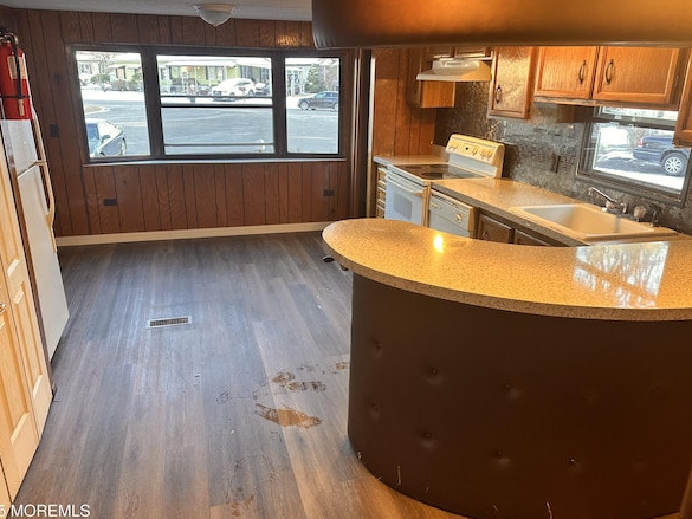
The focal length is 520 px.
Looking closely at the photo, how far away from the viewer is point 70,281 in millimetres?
4441

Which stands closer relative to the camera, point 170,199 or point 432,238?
point 432,238

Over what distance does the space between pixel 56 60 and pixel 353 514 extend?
479 cm

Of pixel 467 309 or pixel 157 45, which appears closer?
pixel 467 309

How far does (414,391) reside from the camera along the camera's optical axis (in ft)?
6.62

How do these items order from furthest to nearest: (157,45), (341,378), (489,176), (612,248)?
1. (157,45)
2. (489,176)
3. (341,378)
4. (612,248)

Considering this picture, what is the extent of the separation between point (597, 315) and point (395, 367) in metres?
0.78

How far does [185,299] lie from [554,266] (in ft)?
10.0

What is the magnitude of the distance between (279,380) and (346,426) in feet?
1.89

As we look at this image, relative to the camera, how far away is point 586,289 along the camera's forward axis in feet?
5.45

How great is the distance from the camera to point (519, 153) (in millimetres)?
4044

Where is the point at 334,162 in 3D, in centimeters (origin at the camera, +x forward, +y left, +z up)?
(582, 13, 109)

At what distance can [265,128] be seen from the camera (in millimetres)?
5638

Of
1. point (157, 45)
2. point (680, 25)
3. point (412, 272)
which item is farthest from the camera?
point (157, 45)

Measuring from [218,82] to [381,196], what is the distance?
2103 millimetres

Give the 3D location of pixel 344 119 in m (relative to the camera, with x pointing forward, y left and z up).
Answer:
(5.77, 0.01, 1.56)

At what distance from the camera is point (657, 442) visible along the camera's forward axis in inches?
75.5

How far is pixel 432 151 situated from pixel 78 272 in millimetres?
3579

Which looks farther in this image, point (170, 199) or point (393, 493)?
point (170, 199)

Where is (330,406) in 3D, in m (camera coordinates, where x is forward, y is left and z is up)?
(2.80, 0.08, -0.79)

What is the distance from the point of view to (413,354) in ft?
6.47

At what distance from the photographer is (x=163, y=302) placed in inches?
161

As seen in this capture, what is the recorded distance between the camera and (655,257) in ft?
6.52
